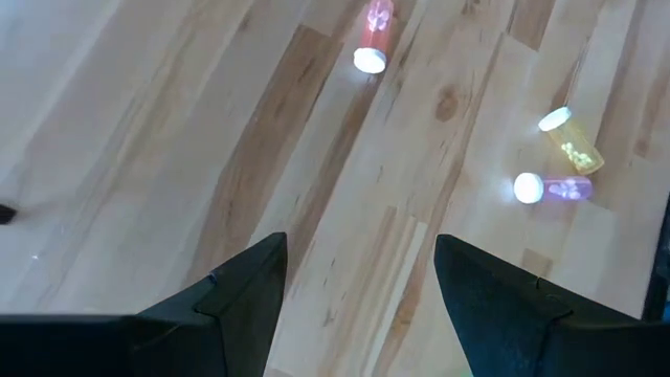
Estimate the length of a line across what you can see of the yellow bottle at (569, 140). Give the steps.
True size ≈ 6.8 cm
Opposite edges: (551, 113), (591, 172)
Size in pixels = sqrt((591 - 551)^2 + (172 - 113)^2) = 71 px
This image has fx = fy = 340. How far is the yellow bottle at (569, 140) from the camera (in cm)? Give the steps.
Distance from the camera = focal length * true size / size in pixels = 340 * 6.8 / 71 = 32.6 cm
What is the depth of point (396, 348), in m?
0.28
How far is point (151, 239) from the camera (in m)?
0.26
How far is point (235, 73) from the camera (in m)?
0.28
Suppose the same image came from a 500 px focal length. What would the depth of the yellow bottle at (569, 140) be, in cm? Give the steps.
Distance from the camera = focal length * true size / size in pixels = 500 * 6.8 / 71 = 47.9 cm
